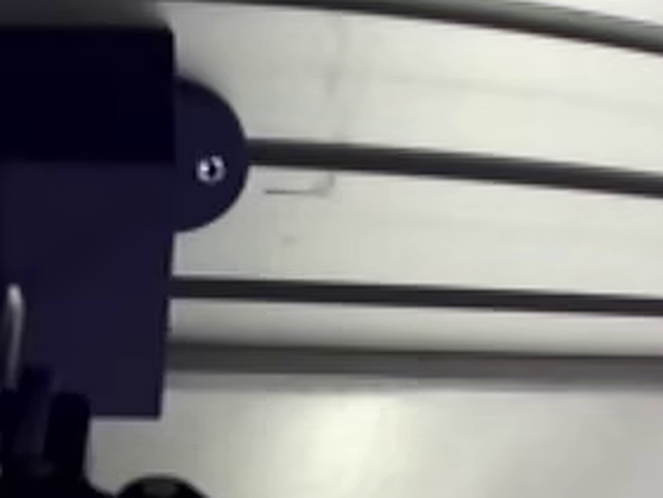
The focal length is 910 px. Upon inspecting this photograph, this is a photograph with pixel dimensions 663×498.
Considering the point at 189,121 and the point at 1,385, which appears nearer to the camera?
the point at 1,385

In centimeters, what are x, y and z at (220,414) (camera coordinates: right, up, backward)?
(-3.8, -5.7, -30.8)

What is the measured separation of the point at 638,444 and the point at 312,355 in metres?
0.147

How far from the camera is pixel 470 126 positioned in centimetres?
26.7

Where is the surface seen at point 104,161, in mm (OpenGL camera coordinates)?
(-45, 18, -177)

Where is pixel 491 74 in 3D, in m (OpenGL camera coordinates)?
(0.048, 0.051, -0.259)

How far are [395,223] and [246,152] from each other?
5.7cm

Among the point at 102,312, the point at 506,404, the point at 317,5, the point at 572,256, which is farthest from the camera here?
the point at 506,404

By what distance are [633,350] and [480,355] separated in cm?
6.5

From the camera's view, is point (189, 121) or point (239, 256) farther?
point (239, 256)

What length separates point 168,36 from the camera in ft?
0.748

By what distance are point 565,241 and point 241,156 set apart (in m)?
0.116

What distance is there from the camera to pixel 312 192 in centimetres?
27.2

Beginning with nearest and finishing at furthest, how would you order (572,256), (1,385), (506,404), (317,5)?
1. (1,385)
2. (317,5)
3. (572,256)
4. (506,404)

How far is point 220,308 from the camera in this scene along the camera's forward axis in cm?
29.4

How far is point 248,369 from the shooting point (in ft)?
0.987

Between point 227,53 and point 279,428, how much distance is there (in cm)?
13.8

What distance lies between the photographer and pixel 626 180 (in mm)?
295

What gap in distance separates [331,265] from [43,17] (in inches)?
4.65

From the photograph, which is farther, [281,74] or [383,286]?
[383,286]

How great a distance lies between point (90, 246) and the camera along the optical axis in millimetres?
186

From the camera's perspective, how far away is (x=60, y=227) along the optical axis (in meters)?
0.182

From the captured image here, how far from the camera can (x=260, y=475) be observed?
330mm
